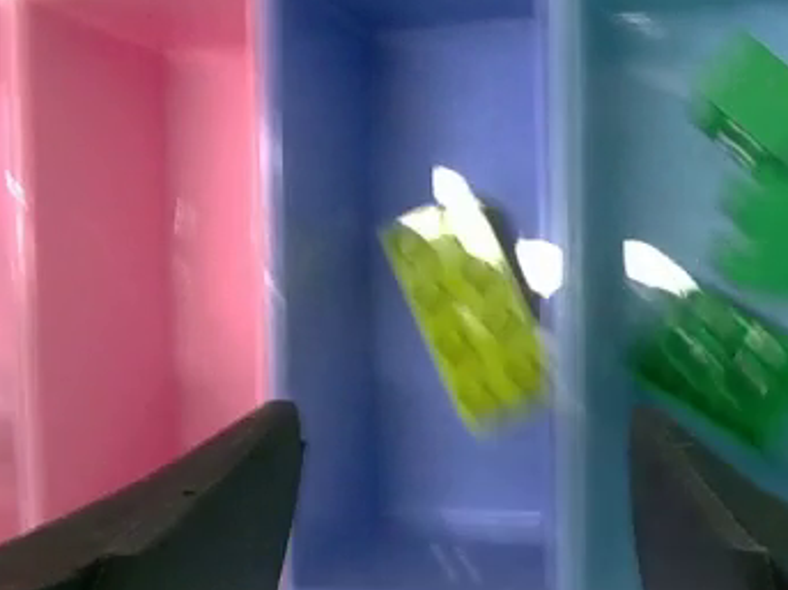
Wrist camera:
Vertical direction of the darker blue bin at pixel (338, 111) from the yellow-green lego at pixel (472, 317) in the frame: up
In this photo, the way the yellow-green lego at pixel (472, 317) must go, left or right, to reach the darker blue bin at pixel (338, 111) is left.
